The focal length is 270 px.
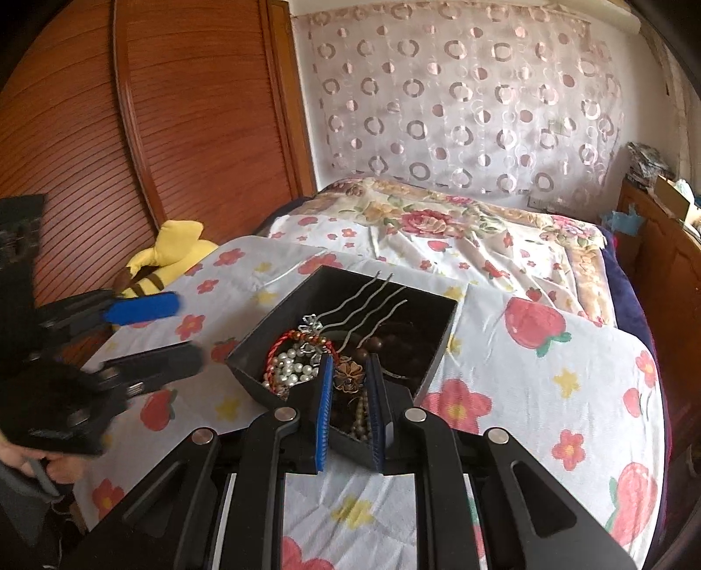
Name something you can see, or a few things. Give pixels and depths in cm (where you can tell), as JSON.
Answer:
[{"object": "yellow plush toy", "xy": [171, 254], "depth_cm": 58.1}, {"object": "wooden wardrobe", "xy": [153, 109], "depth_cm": 51.5}, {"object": "pearl bracelet", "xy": [287, 364]}, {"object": "silver hair fork", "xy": [367, 301], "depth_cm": 22.3}, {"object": "black open box", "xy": [434, 351]}, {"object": "floral cloth", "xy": [547, 395], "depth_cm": 17.2}]

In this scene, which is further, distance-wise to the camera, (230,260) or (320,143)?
(320,143)

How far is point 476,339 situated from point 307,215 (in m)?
0.938

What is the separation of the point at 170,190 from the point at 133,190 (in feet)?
0.439

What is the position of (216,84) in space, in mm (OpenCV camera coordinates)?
(-491, -782, 675)

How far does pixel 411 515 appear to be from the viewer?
12.8 cm

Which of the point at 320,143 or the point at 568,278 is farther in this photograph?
the point at 320,143

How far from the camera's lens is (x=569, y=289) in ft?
1.946

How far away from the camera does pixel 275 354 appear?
21.7 cm

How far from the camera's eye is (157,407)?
20.2 cm

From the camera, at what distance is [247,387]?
188 mm

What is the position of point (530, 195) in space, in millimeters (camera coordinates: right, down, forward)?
(1283, -710, 1503)

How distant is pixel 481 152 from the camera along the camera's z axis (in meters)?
1.499

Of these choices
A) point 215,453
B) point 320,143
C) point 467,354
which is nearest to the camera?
point 215,453

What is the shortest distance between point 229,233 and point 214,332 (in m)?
0.826

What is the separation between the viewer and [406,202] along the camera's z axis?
3.728 feet

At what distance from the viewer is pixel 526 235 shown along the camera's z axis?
0.855 m

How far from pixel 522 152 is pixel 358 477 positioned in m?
1.979
